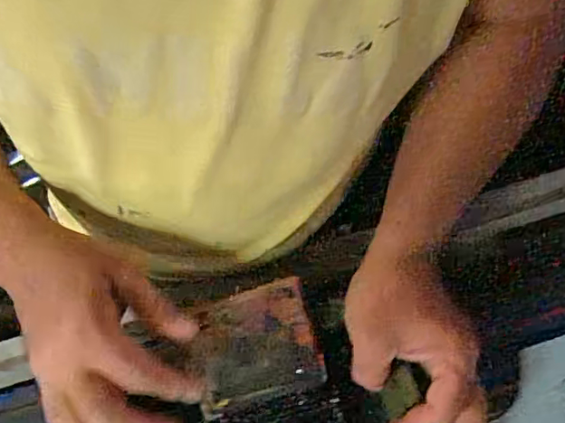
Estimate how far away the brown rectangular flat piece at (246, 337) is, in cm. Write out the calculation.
Opposite edges: (184, 366), (312, 327)
Physical size ≈ 10.3 cm
Size in the image = sqrt((312 - 184)^2 + (366 - 327)^2) = 134 px
Focal length ≈ 560 px
Distance = focal length * physical size / size in the image = 560 * 10.3 / 134 = 43.0 cm
